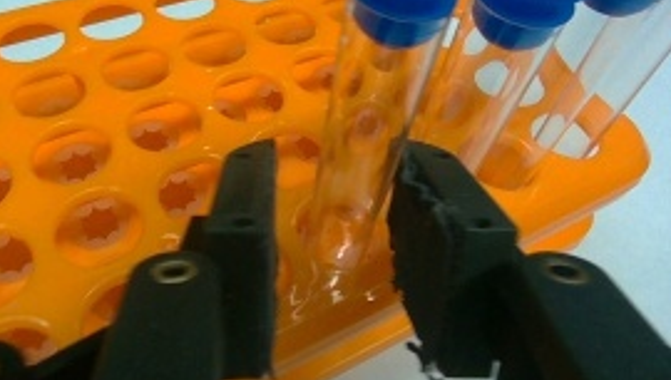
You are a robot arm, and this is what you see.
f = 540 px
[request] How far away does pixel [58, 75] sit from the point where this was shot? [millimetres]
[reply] 135 millimetres.
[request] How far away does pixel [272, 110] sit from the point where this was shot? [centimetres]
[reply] 13.9 centimetres.
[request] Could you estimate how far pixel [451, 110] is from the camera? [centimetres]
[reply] 8.4 centimetres.
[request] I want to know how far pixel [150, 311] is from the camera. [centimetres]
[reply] 6.0 centimetres.
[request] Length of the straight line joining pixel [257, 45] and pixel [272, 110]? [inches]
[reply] 0.9 inches.
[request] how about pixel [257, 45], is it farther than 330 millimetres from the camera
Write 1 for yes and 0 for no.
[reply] 0
